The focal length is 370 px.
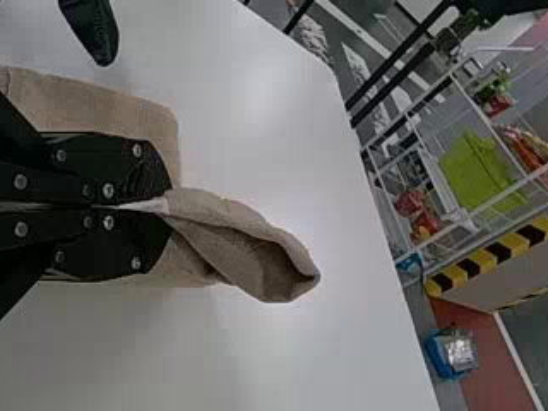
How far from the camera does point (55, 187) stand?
0.457 ft

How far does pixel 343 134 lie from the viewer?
2.543ft

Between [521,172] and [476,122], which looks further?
[476,122]

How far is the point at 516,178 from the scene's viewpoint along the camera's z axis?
145.4cm

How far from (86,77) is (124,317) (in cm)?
28.3

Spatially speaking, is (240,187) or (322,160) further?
(322,160)

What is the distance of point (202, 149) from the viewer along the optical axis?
0.477 meters

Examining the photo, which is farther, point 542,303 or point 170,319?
point 542,303

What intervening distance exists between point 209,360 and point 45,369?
0.392ft

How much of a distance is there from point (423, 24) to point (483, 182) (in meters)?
1.050

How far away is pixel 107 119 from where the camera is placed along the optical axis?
0.379m

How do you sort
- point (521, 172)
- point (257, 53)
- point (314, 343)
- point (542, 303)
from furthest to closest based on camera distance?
point (542, 303) → point (521, 172) → point (257, 53) → point (314, 343)

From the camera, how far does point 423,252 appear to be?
5.314ft

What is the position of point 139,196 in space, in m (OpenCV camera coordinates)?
(-0.066, -0.005, 0.188)

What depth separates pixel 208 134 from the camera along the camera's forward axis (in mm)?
503

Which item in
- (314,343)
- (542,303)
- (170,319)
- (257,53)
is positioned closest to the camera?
(170,319)

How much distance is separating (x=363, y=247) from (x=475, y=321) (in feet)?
8.055

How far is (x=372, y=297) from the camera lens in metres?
0.508

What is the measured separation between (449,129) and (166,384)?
79.07 inches

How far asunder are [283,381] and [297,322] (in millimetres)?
66

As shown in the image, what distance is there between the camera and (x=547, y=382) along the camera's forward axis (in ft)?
8.498

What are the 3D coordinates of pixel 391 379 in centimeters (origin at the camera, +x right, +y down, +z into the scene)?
(14.1, 20.9, 43.7)

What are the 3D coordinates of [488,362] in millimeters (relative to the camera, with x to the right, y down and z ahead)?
(1404, 1025, 2326)
